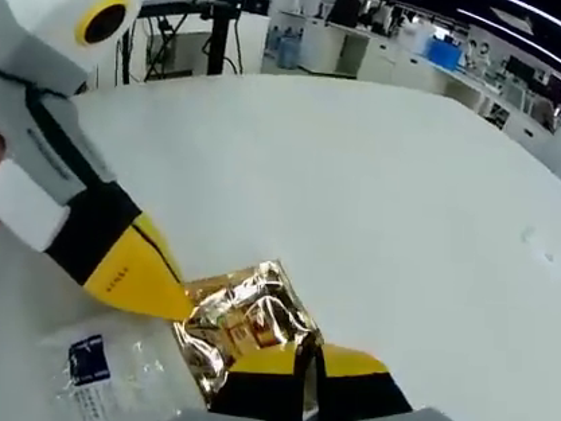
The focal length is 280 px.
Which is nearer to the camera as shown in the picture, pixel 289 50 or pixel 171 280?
pixel 171 280

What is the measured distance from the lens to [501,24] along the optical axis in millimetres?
3102

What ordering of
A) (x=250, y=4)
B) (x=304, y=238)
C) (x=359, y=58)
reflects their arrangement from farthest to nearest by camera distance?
(x=250, y=4) > (x=359, y=58) > (x=304, y=238)

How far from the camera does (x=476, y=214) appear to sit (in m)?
0.24

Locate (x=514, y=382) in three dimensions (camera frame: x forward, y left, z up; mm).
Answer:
(106, -144, -110)

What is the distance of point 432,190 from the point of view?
254 millimetres

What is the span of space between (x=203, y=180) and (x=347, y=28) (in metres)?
3.18

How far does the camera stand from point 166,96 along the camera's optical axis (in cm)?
31.9

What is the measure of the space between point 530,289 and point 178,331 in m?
0.27

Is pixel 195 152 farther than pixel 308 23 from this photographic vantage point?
No

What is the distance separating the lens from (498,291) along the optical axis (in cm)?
16.5

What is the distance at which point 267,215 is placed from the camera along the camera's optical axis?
187 millimetres

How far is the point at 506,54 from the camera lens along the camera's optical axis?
3.18 m

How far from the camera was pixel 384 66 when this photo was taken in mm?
2279

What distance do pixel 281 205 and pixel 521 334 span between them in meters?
0.21

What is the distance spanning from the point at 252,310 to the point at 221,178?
0.361ft

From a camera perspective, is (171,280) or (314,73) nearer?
(171,280)

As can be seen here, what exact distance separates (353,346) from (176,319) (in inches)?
3.35

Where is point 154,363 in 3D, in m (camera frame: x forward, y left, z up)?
(0.103, 0.058, -0.067)

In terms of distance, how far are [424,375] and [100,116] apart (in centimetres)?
36.9

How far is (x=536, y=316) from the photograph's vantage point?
0.483 ft

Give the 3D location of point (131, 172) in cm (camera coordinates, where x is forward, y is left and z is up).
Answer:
(19.7, 11.7, 3.0)

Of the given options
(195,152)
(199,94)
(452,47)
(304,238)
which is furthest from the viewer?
(452,47)
